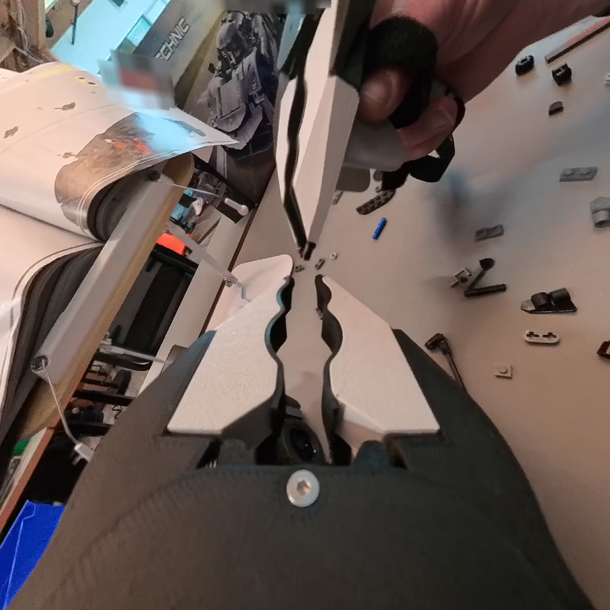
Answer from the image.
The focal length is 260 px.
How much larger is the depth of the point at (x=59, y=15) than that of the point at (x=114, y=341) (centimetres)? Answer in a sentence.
My estimate is 345.8 cm.
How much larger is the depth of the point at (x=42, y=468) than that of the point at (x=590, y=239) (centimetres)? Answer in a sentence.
My estimate is 125.3 cm.
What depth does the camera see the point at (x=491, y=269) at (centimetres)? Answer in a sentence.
Its depth is about 18.6 cm.
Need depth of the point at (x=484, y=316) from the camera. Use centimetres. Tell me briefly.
Approximately 17.7 cm.
